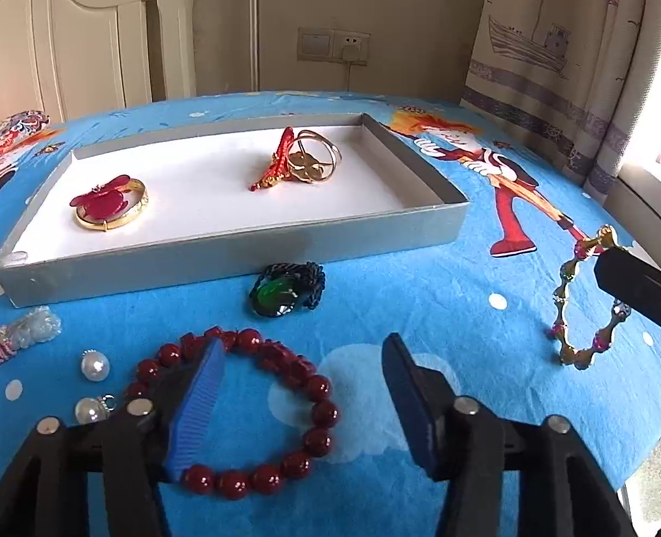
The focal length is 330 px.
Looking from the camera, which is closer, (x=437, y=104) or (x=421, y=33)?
(x=437, y=104)

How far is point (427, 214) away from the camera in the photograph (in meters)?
0.186

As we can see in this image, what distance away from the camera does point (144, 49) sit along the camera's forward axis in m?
0.608

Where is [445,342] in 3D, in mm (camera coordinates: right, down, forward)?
(57, 37, 157)

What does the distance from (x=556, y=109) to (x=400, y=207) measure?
19.21 inches

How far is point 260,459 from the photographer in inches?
4.28

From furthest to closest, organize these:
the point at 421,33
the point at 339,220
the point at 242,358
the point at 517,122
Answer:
the point at 421,33, the point at 517,122, the point at 339,220, the point at 242,358

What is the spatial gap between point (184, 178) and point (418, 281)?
0.632 feet

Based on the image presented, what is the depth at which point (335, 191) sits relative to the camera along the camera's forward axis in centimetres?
24.6

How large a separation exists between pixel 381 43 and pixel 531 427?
2.844ft

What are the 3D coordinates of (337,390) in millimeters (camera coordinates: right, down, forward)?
(4, 51, 134)

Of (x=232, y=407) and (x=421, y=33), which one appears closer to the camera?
(x=232, y=407)

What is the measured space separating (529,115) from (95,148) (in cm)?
64.8

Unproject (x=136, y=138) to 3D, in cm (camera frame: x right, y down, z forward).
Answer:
(-17.4, -11.7, 24.9)

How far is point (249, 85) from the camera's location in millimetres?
685

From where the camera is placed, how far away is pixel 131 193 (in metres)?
0.213

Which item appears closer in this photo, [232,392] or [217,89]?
[232,392]

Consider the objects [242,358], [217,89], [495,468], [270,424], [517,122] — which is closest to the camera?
[495,468]

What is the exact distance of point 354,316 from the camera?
6.49 inches

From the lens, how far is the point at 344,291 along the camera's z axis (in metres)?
0.177

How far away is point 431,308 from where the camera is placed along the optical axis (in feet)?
0.567

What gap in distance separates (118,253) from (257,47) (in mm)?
690

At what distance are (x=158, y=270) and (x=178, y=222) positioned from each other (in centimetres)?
6.2
